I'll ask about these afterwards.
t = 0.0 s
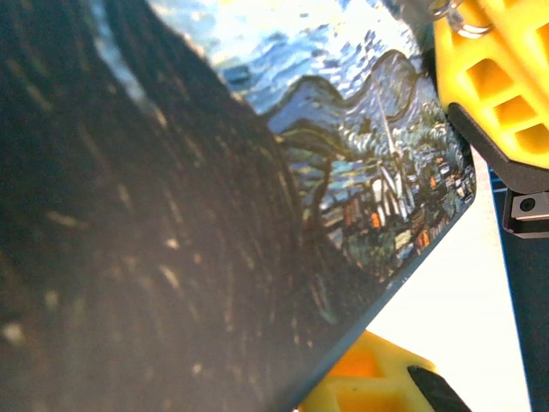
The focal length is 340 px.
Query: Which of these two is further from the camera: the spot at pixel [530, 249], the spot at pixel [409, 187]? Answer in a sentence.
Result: The spot at pixel [530, 249] is further.
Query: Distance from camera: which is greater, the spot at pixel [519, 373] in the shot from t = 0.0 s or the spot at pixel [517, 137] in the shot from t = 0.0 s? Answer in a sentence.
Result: The spot at pixel [519, 373] in the shot from t = 0.0 s sits farther back.
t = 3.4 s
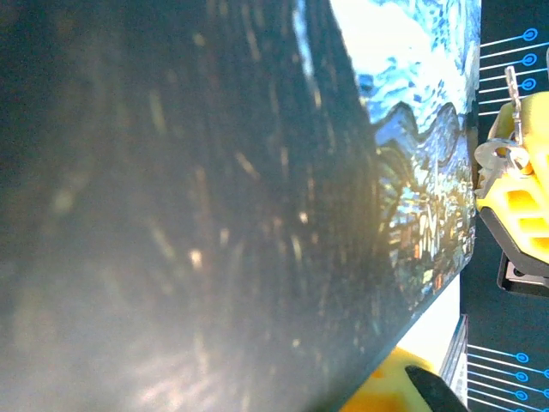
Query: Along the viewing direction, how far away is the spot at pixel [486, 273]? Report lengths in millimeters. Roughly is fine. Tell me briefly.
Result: Around 592 millimeters.
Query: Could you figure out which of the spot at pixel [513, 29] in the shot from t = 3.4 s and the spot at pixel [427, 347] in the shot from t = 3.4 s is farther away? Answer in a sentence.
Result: The spot at pixel [513, 29] in the shot from t = 3.4 s sits farther back.
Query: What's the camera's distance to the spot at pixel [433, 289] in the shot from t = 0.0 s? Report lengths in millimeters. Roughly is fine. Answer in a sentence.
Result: It's roughly 272 millimeters from the lens.
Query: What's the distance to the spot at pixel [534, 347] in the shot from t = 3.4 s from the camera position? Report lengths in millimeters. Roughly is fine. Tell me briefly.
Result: Somewhere near 569 millimeters.
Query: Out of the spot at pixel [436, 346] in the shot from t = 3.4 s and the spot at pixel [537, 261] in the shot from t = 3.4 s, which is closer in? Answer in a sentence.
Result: The closer one is the spot at pixel [537, 261] in the shot from t = 3.4 s.
